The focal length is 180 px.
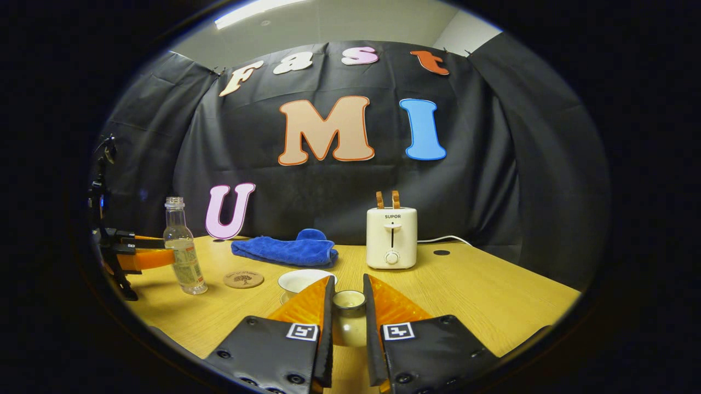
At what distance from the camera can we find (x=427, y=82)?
2.008 ft

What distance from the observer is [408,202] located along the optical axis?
2.077 ft

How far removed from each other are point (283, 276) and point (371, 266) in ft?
0.801

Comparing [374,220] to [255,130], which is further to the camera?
[255,130]

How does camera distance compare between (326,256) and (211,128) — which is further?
(211,128)

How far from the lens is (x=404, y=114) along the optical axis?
24.57 inches

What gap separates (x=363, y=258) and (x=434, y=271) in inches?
9.11

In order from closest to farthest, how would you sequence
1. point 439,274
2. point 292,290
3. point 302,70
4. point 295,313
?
1. point 295,313
2. point 292,290
3. point 439,274
4. point 302,70

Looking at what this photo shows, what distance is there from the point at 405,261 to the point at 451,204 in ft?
1.149

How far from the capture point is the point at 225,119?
70.6cm

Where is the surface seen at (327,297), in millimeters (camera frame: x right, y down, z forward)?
(-17, 75, 104)

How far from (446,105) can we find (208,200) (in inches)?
50.73

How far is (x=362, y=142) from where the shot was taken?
64.5cm

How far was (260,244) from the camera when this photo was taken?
1.635 ft

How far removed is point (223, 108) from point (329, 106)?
2.292ft

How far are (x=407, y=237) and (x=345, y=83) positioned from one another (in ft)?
2.553

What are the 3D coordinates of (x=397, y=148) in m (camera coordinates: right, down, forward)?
(0.177, -0.229, 0.634)

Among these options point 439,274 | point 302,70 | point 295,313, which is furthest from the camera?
point 302,70

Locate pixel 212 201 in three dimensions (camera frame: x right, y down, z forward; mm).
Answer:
(-723, 0, 705)

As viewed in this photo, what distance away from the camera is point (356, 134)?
2.118 ft

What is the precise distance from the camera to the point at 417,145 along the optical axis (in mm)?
617

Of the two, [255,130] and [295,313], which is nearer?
[295,313]

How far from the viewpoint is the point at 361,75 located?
0.644m
